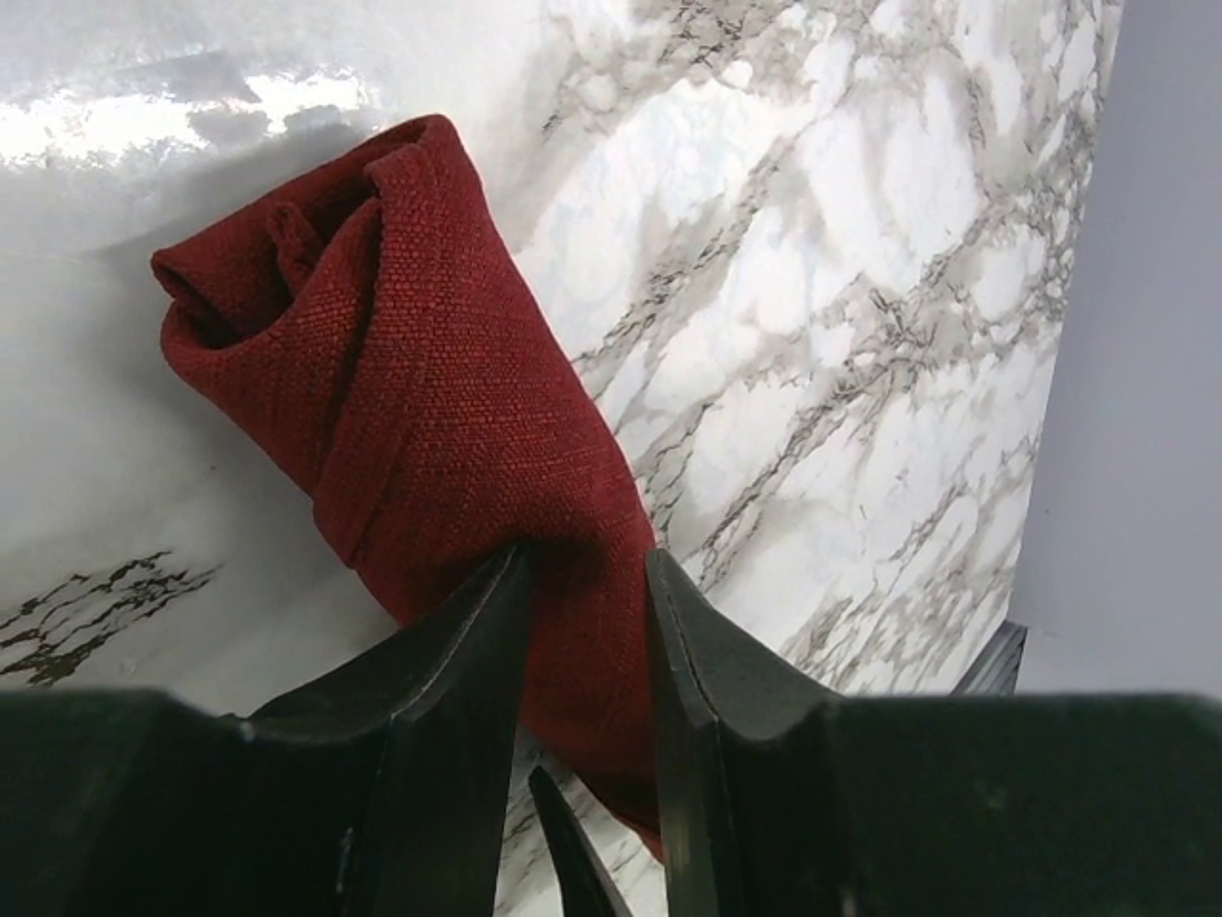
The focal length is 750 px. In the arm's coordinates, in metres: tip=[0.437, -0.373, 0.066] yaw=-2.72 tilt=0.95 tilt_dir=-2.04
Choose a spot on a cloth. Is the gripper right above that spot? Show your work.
Cloth: at (354, 316)
Spot straight below the gripper: (583, 561)
Error right in the image ~ -0.037 m
Error up in the image ~ 0.052 m
Image right, in the arm's axes = (cos(yaw), sin(yaw)) = (cos(-2.72), sin(-2.72)) = (-0.912, -0.409)
Image up, in the arm's axes = (-sin(yaw), cos(yaw)) = (0.409, -0.912)
Move = error right * image right + error up * image up = -0.037 * (-0.912, -0.409) + 0.052 * (0.409, -0.912) = (0.055, -0.032) m
New position = tip + move = (0.437, -0.373) + (0.055, -0.032) = (0.492, -0.405) m
Distance to move = sqrt(0.055**2 + (-0.032)**2) = 0.064 m
Lined up (within 0.02 m)? 0.064 >= 0.02, so no
